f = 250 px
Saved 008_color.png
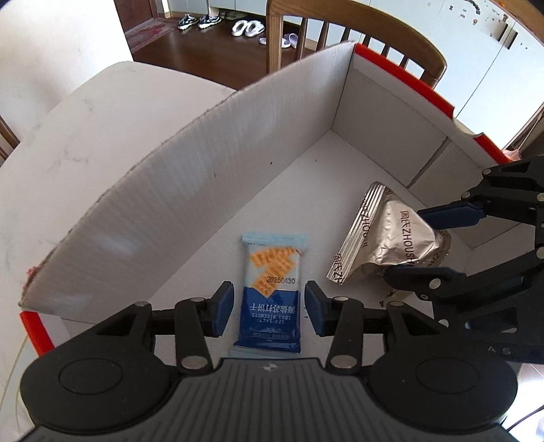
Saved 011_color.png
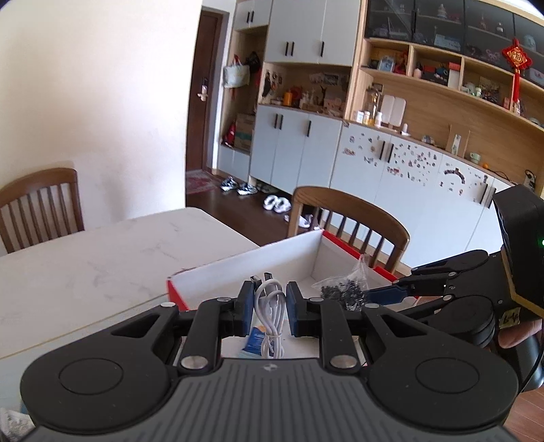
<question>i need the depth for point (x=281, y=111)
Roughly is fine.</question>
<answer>2250 mm.</answer>
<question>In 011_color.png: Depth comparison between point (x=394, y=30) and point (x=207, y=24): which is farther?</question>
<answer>Point (x=207, y=24).</answer>
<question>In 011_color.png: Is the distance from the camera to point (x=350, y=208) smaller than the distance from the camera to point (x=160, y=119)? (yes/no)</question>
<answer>Yes.</answer>
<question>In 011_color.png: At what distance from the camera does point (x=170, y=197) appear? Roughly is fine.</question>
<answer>1346 mm.</answer>
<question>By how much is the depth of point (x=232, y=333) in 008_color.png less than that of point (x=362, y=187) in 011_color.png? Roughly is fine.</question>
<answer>1715 mm.</answer>
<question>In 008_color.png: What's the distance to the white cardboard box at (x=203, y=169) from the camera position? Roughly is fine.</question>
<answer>136 mm.</answer>
